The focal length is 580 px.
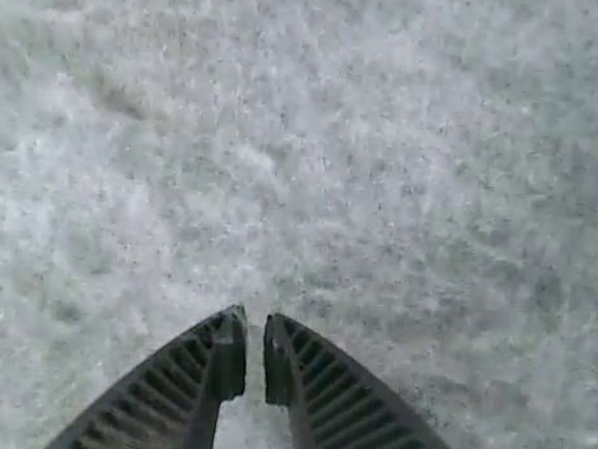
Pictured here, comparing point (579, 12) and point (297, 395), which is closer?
point (297, 395)

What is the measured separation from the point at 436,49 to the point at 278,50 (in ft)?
0.146

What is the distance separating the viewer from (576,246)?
0.156 meters

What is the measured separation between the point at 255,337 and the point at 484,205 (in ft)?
0.236

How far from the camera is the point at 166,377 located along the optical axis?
0.347ft

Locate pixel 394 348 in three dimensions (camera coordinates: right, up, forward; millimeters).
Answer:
(25, -33, 155)

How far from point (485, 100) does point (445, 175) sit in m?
0.024

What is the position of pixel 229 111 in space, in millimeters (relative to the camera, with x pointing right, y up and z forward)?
(-20, 32, 167)

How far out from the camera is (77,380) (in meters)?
0.158

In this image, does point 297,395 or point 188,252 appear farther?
point 188,252

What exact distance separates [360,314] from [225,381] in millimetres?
51

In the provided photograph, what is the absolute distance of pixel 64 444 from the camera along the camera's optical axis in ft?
0.289

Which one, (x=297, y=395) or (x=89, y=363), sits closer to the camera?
(x=297, y=395)

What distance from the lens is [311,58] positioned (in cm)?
16.7

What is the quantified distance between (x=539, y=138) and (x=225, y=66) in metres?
0.090

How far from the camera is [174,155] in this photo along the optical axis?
0.166m

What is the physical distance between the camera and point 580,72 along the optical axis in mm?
163

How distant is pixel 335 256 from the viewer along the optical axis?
0.159m

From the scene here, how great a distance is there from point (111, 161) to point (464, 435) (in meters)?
0.121

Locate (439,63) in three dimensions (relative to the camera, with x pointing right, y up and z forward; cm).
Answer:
(3.9, 4.5, 16.4)

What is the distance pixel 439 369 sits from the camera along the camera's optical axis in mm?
154
